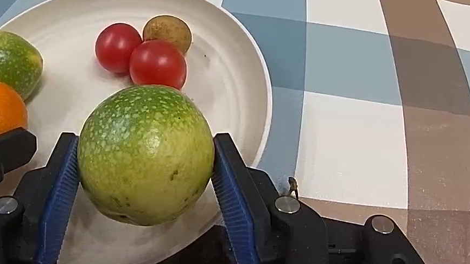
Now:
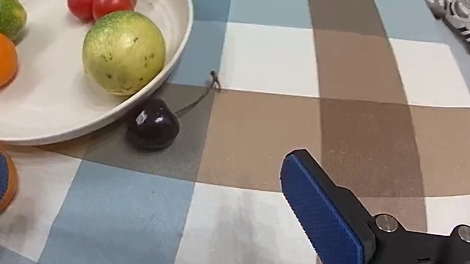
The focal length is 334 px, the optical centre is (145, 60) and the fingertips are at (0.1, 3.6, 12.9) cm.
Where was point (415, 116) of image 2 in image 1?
out of view
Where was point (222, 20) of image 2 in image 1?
[297, 87]
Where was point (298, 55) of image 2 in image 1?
[388, 145]
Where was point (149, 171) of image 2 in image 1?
out of view
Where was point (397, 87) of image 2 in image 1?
out of view
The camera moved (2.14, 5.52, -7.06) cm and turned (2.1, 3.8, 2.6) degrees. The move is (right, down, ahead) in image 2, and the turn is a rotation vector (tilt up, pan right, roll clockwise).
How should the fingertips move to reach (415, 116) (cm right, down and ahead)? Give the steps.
Same point in image 1: out of view, so can't triangulate
Estimated depth ~ 17.4 cm
Right of the camera ~ 18.9 cm
Down from the camera ~ 3.9 cm
Offset = (right, down, depth) - fingertips = (18.9, 3.9, 17.4) - (0.1, 3.6, 12.9) = (18.8, 0.3, 4.5) cm
Between the fingers? no
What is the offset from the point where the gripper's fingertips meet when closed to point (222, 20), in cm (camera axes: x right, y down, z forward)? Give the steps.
Same point in image 1: (297, 87)
Lens distortion: large, but it has little effect on this depth
Corrected for the turn = (297, 87) rotated by (-2.1, -3.8, -2.6) degrees = (273, 92)
Shift in y = 92 - 20 = 72 px
Pixels from centre = 92 - 60 = 32 px
Depth = (focal length * move down - pixels from centre * move ahead) / shift = (334 * 5.52 - 32 * (-7.06)) / 72 = (1843.68 - (-225.92)) / 72 = 2069.6 / 72 = 28.7 cm
Right of the camera ~ 6.8 cm
Down from the camera ~ -3.6 cm
Offset = (right, down, depth) - fingertips = (6.8, -3.6, 28.7) - (0.1, 3.6, 12.9) = (6.7, -7.2, 15.8) cm
Between the fingers? no
